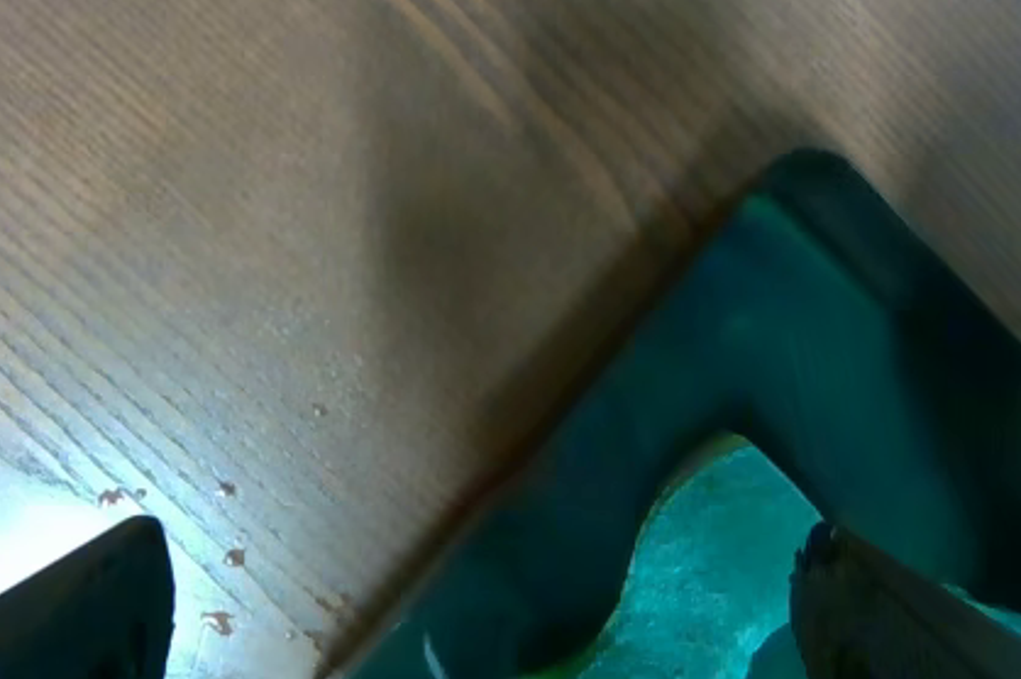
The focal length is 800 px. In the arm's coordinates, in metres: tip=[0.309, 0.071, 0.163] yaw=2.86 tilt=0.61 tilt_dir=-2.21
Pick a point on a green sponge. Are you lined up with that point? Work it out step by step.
Green sponge: pixel (724, 575)
Spot straight below the gripper: (355, 438)
Gap right in the image: about 0.116 m
Gap up in the image: about -0.041 m
Image right, in the arm's axes = (cos(yaw), sin(yaw)) = (cos(2.86), sin(2.86)) = (-0.961, 0.278)
Image up, in the arm's axes = (-sin(yaw), cos(yaw)) = (-0.278, -0.961)
Move = gap right * image right + gap up * image up = 0.116 * (-0.961, 0.278) + (-0.041) * (-0.278, -0.961) = (-0.100, 0.072) m
Target = tip + move = (0.309, 0.071) + (-0.100, 0.072) = (0.209, 0.143) m
Length of the move = sqrt((-0.100)^2 + 0.072^2) = 0.123 m
Lined up (within 0.02 m)? 0.123 >= 0.02, so no
